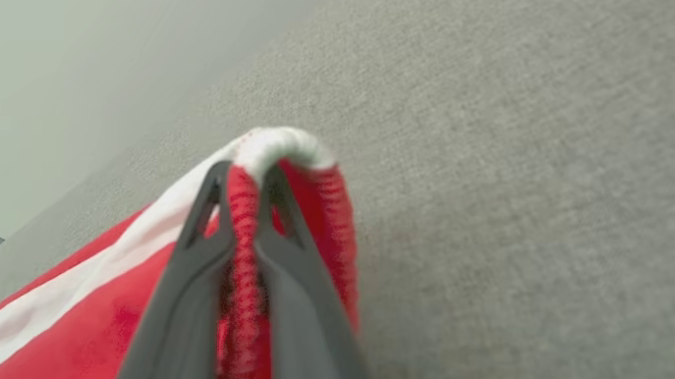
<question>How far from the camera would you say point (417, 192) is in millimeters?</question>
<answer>165 millimeters.</answer>
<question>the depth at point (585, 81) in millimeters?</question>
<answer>151 millimeters.</answer>
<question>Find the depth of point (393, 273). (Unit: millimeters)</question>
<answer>154 millimeters.</answer>
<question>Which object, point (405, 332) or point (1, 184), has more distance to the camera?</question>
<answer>Point (1, 184).</answer>
